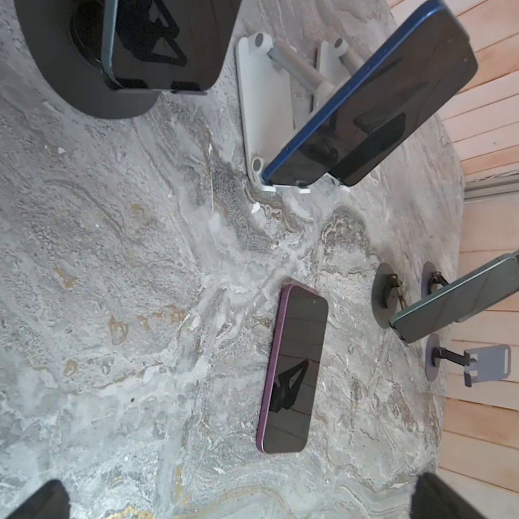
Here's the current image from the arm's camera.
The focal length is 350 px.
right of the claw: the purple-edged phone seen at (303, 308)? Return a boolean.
True

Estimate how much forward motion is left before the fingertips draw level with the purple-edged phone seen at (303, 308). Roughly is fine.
24 centimeters

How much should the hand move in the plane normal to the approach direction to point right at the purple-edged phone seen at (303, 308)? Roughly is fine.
7 centimeters to the right, 8 centimeters down

